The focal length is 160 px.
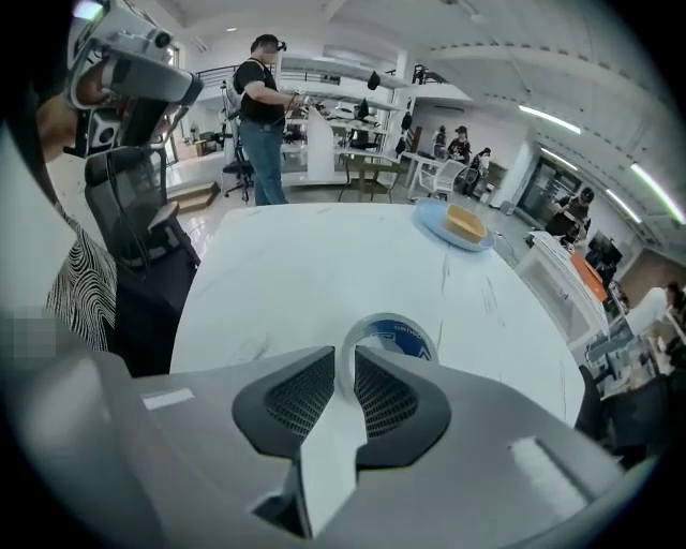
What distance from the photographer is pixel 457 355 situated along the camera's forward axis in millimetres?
172

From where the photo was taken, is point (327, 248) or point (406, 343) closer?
point (406, 343)

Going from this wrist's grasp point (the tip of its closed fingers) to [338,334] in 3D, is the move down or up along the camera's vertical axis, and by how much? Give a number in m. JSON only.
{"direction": "down", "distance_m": 0.025}

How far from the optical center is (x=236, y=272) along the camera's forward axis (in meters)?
0.223

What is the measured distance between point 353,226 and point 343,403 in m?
0.311

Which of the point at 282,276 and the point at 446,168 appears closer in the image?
the point at 282,276

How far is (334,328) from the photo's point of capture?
187mm

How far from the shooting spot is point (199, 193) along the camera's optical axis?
1933 millimetres

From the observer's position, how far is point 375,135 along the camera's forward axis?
2.734 m

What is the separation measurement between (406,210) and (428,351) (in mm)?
409

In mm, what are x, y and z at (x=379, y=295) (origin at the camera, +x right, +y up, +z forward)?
(54, -40, 229)

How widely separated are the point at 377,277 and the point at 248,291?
194mm

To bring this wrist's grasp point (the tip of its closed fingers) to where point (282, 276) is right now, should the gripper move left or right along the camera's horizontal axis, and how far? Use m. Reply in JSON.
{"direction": "left", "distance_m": 0.082}

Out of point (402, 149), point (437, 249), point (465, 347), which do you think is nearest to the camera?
point (465, 347)

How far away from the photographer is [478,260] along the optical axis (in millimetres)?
327

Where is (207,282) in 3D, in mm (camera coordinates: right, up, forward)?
(-204, -22, 202)

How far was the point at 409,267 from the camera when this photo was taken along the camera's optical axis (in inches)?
10.93

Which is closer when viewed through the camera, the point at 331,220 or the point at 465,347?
the point at 465,347

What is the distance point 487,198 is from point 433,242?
5.361 meters

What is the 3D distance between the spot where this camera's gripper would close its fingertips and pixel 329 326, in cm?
8.4

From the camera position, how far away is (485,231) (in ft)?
1.106

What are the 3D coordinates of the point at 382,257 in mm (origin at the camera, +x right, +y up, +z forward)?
(71, 18, 287)

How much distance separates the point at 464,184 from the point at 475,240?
494.8 cm

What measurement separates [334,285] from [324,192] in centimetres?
243.0

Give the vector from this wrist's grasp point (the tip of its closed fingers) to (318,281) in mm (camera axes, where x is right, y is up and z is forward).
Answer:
(-28, 33, 127)

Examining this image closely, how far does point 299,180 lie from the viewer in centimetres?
221.5

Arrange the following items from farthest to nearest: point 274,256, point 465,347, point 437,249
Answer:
point 437,249 > point 274,256 > point 465,347
